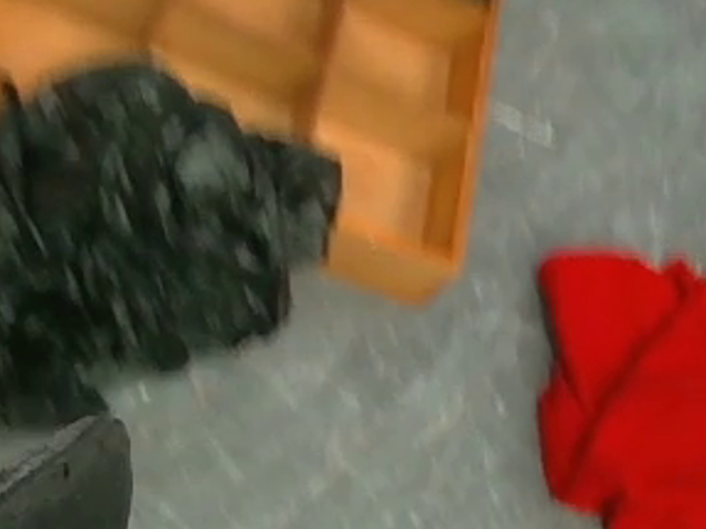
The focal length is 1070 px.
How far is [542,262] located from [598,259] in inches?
1.42

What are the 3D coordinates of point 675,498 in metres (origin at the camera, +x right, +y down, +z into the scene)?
(0.167, 0.120, 0.531)

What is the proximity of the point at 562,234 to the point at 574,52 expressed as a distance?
14.2cm

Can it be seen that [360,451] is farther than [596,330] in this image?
No

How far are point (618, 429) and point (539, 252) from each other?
11.9 centimetres

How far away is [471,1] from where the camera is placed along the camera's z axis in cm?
60.5

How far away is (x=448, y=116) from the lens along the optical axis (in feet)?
1.840

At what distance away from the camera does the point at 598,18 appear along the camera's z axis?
719 mm

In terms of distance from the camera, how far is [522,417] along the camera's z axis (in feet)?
1.834

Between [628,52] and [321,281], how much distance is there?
308 mm

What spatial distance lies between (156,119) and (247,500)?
0.177m

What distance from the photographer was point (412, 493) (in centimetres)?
51.5

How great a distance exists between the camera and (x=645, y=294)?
604mm

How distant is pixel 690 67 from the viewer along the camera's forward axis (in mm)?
737

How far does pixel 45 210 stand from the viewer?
1.400 feet

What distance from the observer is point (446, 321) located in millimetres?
565

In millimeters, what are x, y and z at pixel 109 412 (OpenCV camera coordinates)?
(-102, 63, 459)

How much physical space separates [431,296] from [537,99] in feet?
0.596

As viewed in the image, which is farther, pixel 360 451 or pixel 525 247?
pixel 525 247

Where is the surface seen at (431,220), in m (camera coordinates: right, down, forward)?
(0.044, -0.023, 0.572)
